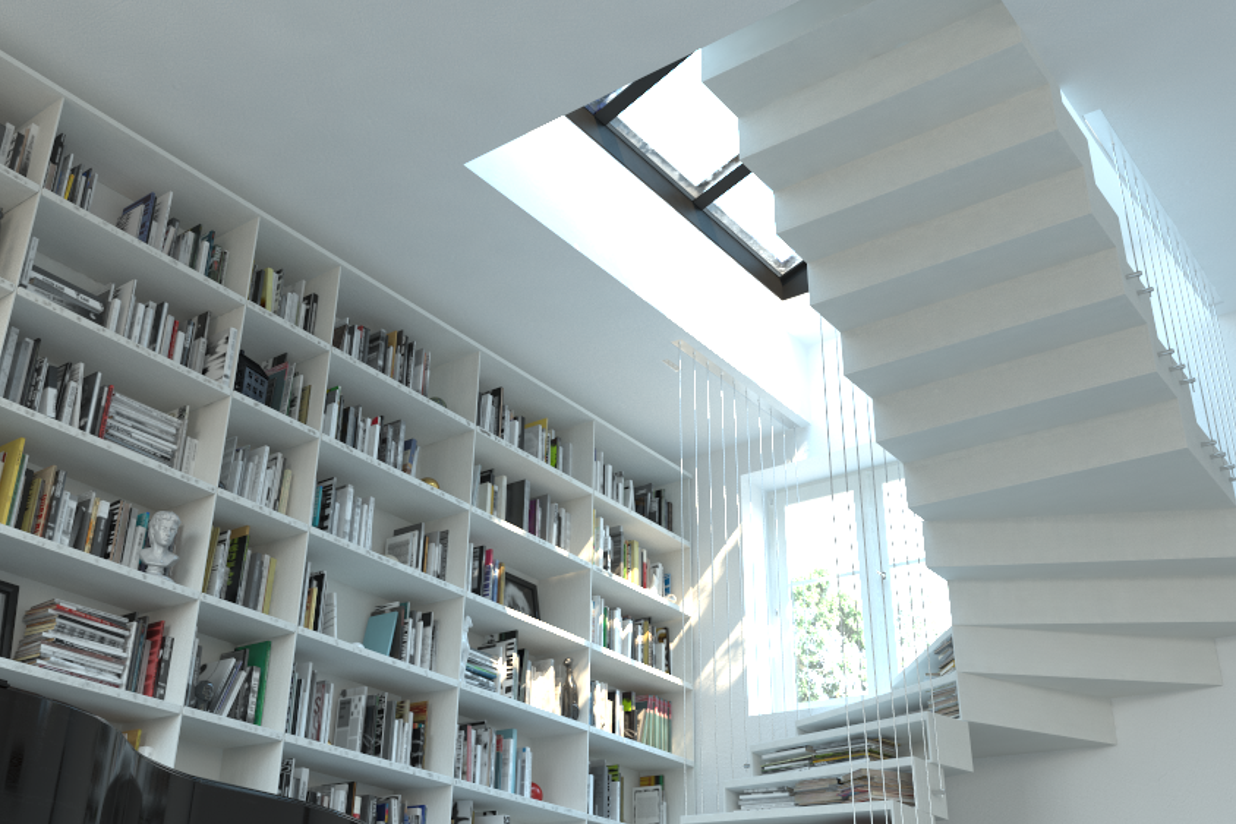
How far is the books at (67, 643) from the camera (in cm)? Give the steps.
Edges: (20, 641), (124, 651)
Real size ≈ 32.2 cm
Apparent size = sqrt((124 - 20)^2 + (651 - 641)^2) = 104 px
Focal length ≈ 1300 px
Depth = focal length * real size / apparent size = 1300 * 32.2 / 104 = 402.5 cm
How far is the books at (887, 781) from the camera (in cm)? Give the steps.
Edges: (866, 779), (912, 780)
Real size ≈ 16.4 cm
Apparent size = sqrt((912 - 866)^2 + (780 - 779)^2) = 46 px
Depth = focal length * real size / apparent size = 1300 * 16.4 / 46 = 463.5 cm
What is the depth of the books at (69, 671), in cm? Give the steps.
Edges: (28, 660), (121, 684)
Real size ≈ 29.2 cm
Apparent size = sqrt((121 - 28)^2 + (684 - 660)^2) = 96 px
Depth = focal length * real size / apparent size = 1300 * 29.2 / 96 = 395.4 cm
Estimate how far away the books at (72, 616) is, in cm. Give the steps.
Edges: (26, 613), (128, 621)
Real size ≈ 32.2 cm
Apparent size = sqrt((128 - 26)^2 + (621 - 613)^2) = 102 px
Depth = focal length * real size / apparent size = 1300 * 32.2 / 102 = 410.4 cm
